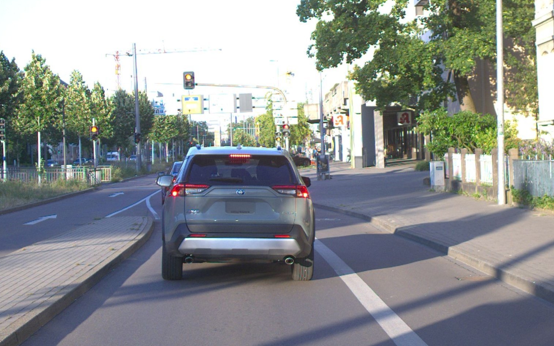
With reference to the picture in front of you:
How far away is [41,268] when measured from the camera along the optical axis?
16.4m

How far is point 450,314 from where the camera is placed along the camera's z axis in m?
12.5

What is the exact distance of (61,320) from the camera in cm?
1160

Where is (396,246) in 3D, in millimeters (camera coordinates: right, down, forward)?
(2098, 1288, 21990)

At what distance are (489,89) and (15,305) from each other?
39247 millimetres

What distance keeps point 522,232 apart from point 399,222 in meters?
5.22

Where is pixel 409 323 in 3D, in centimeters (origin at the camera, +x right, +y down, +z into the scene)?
(125, 140, 1177)

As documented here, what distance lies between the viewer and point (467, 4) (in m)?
46.1

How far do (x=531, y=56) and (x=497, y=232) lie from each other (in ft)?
92.7

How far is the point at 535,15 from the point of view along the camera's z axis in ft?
145

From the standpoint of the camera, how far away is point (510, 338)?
10822 millimetres

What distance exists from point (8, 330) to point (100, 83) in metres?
66.9

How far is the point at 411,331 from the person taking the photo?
11.2 meters

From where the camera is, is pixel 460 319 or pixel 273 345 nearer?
pixel 273 345

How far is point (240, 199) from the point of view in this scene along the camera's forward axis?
14132mm

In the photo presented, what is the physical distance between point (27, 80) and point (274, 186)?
3283 cm

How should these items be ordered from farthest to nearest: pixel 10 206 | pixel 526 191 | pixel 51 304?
1. pixel 10 206
2. pixel 526 191
3. pixel 51 304

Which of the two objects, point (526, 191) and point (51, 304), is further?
point (526, 191)

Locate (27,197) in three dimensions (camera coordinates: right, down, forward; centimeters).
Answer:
(-842, 82, 4215)

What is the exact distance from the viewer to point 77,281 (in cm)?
1433

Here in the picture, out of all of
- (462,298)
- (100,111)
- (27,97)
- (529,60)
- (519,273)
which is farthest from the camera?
(100,111)

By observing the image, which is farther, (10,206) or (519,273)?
(10,206)

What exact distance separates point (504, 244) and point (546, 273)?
4671 millimetres
